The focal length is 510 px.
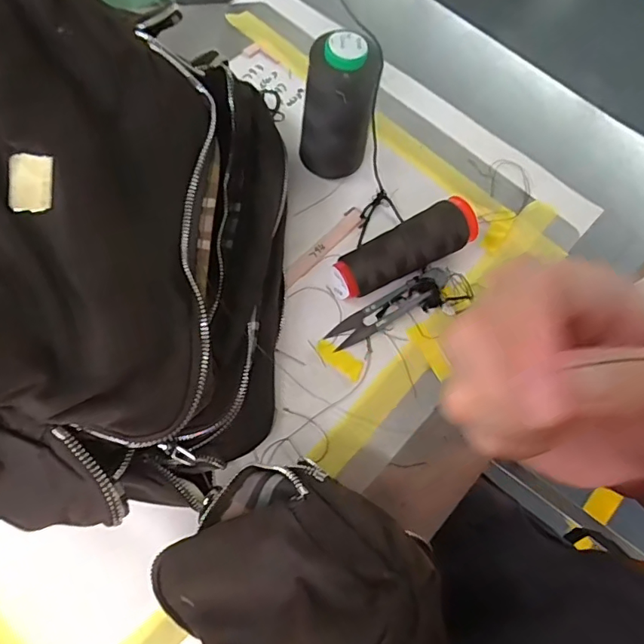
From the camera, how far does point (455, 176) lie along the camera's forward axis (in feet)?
1.470

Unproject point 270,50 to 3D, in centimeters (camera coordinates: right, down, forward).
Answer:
(-4.9, -26.0, 49.1)

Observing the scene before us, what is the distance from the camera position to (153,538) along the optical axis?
0.464 metres

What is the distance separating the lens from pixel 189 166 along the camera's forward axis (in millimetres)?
313

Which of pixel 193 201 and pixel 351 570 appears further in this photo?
pixel 193 201

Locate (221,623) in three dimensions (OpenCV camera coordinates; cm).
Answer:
(-5.2, 15.4, 26.2)

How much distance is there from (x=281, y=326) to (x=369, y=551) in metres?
0.186

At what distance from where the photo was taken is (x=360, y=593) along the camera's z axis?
0.228 m

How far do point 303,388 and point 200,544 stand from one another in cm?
13.2

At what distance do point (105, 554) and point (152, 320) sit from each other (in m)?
0.295

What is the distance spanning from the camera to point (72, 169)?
25.5cm

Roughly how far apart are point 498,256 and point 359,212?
0.394ft

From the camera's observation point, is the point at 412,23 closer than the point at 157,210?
No

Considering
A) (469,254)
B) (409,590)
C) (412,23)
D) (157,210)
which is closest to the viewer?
(409,590)

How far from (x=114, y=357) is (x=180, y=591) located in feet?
0.445

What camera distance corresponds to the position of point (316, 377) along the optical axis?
0.374 m

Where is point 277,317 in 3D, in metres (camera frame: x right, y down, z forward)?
(-0.033, -0.003, 0.374)

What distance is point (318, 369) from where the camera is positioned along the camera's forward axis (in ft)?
1.235

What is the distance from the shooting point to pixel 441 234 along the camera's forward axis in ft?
1.260

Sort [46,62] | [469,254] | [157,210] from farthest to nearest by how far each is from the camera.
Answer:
[469,254] → [157,210] → [46,62]

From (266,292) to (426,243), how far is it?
0.124 meters

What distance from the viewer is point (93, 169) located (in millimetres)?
266

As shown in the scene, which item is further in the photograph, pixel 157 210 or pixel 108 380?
pixel 157 210
